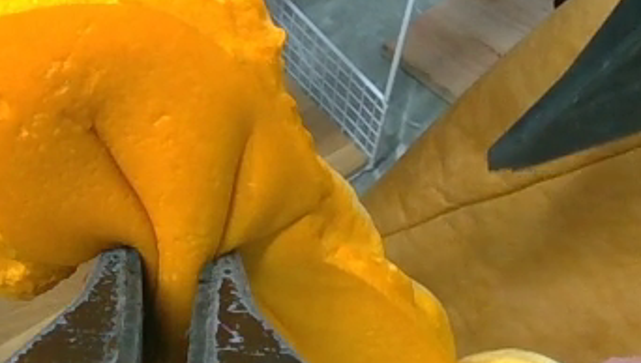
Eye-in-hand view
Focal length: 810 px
I'd like to know which is nearer the camera: the orange twisted strip at pixel (120, 100) or point (21, 339).
A: point (21, 339)
B: the orange twisted strip at pixel (120, 100)
=> B
I want to know how far the mustard-brown tote at pixel (626, 231) is from the camera.
A: 0.059 m
B: 0.417 m
C: 0.217 m
D: 0.113 m
=> B
Give an estimate of the distance between the mustard-brown tote at pixel (626, 231) and point (94, 350).
A: 0.371 m
B: 0.242 m
C: 0.569 m
=> A
Is point (553, 19) nearer than 0.3 m to the camera or not?
A: No
B: Yes
=> A
